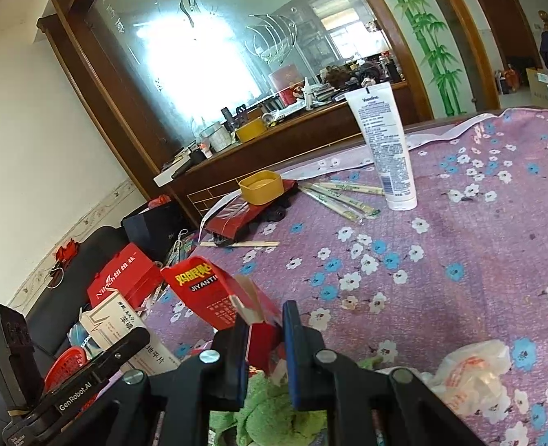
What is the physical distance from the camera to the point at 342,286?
0.244m

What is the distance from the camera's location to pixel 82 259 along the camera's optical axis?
39.59 inches

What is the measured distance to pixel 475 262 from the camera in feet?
0.576

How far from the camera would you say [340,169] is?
461 mm

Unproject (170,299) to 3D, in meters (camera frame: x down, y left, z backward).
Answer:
(0.125, 0.171, -0.376)

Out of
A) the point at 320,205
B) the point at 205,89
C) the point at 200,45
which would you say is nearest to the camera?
the point at 320,205

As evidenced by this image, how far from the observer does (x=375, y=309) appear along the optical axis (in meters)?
0.201

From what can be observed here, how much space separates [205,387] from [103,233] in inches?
55.54

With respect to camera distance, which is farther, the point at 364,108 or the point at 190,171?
the point at 190,171

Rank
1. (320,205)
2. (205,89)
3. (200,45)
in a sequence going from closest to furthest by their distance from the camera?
(320,205)
(200,45)
(205,89)

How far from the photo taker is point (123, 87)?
103.1cm

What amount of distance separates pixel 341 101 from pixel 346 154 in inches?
10.75

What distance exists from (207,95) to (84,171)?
3.155 feet

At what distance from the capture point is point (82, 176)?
1.221 m

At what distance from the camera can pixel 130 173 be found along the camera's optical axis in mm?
1292

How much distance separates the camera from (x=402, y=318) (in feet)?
0.588

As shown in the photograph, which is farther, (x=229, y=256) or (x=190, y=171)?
(x=190, y=171)

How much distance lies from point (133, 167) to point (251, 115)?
85.7 cm

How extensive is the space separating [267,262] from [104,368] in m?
0.247

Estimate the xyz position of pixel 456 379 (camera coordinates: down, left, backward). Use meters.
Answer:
(0.077, -0.096, -0.084)

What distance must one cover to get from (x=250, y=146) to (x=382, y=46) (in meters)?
0.584

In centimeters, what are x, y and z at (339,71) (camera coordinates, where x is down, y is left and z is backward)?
(-48.9, -21.0, -67.9)

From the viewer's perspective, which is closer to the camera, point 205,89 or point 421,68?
point 421,68
